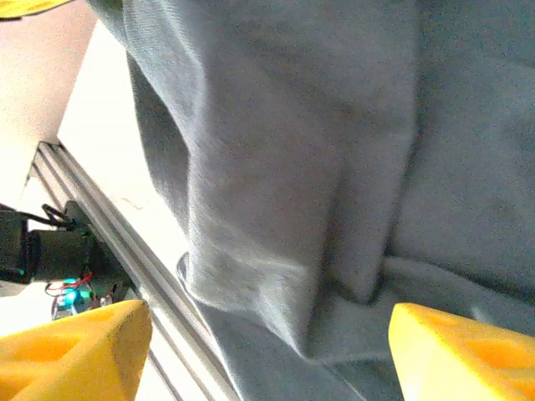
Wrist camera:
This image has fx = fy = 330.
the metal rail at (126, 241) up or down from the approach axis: down
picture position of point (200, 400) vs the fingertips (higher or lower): lower
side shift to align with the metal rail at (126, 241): left by 16.1 cm
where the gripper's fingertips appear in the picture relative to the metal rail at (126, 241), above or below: below
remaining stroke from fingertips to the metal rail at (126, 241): 23.9 cm
